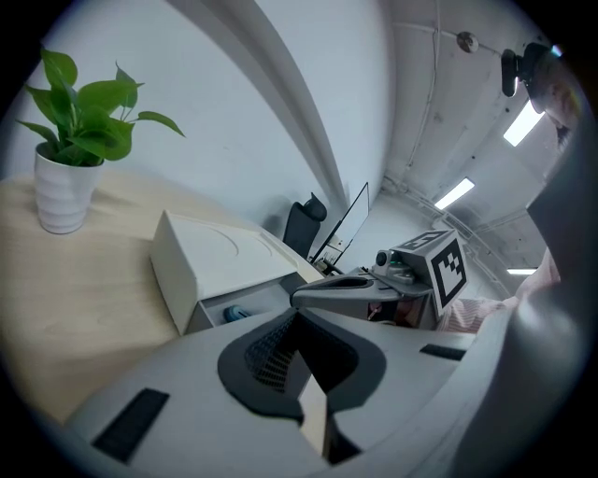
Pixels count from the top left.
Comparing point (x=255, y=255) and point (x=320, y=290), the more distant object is point (x=255, y=255).
